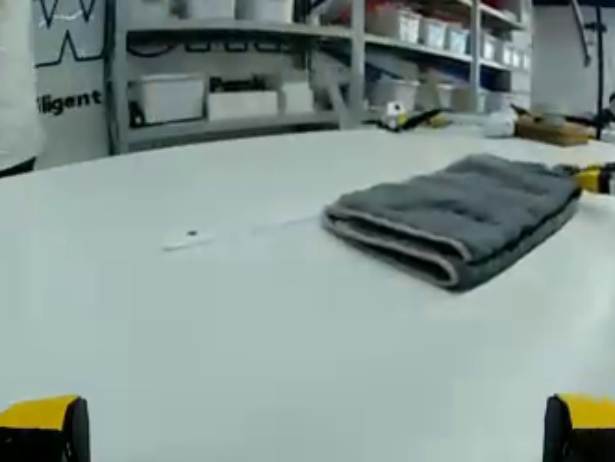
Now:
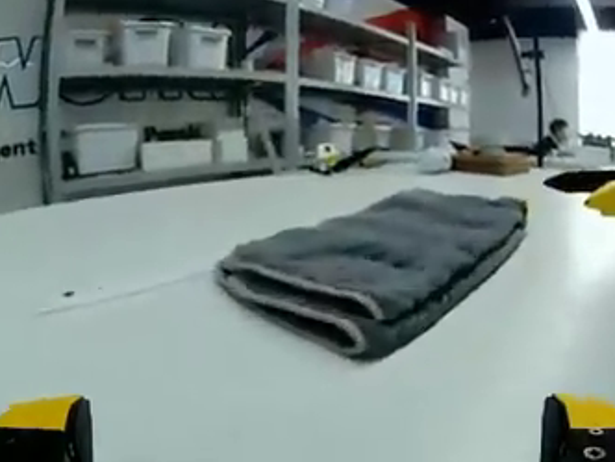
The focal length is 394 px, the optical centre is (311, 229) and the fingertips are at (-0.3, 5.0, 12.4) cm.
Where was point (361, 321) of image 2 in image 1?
[454, 260]
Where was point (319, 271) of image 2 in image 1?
[419, 220]
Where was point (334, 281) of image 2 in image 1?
[432, 228]
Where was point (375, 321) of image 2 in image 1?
[464, 261]
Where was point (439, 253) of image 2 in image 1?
[511, 213]
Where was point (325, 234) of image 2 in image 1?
[414, 190]
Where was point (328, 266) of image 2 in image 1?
[425, 216]
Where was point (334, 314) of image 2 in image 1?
[433, 254]
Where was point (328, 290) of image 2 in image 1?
[428, 235]
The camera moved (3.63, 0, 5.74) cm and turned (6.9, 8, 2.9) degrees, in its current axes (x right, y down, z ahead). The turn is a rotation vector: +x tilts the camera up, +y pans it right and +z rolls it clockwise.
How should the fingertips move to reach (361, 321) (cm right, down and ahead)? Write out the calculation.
Match in image 1: (454, 260)
Lens distortion: too large to triangulate
Depth ≈ 20.4 cm
Right of the camera = (x - centre x) · depth / focal length = (361 - 311) · 20.4 / 394 = 2.6 cm
Down from the camera = (y - centre y) · depth / focal length = (321 - 229) · 20.4 / 394 = 4.8 cm
Offset = (right, down, depth) - fingertips = (2.6, 4.8, 20.4) - (-0.3, 5.0, 12.4) = (2.9, -0.2, 8.0) cm
Between the fingers? no
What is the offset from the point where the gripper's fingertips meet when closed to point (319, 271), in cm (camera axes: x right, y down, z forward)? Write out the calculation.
Match in image 1: (419, 220)
Lens distortion: small
With the camera's turn undone = (419, 220) rotated by (-6.9, -8, -2.9) degrees = (363, 263)
Shift in x = 363 - 319 = 44 px
Pixels from centre = 363 - 311 = 52 px
Depth = (focal length · move right - pixels from centre · move ahead) / shift = (394 · 3.63 - 52 · 5.74) / 44 = (1430.22 - 298.48) / 44 = 1131.74 / 44 = 25.7 cm
Right of the camera = (x - centre x) · depth / focal length = (319 - 311) · 25.7 / 394 = 0.5 cm
Down from the camera = (y - centre y) · depth / focal length = (271 - 229) · 25.7 / 394 = 2.7 cm
Offset = (right, down, depth) - fingertips = (0.5, 2.7, 25.7) - (-0.3, 5.0, 12.4) = (0.8, -2.3, 13.3) cm
Between the fingers? no
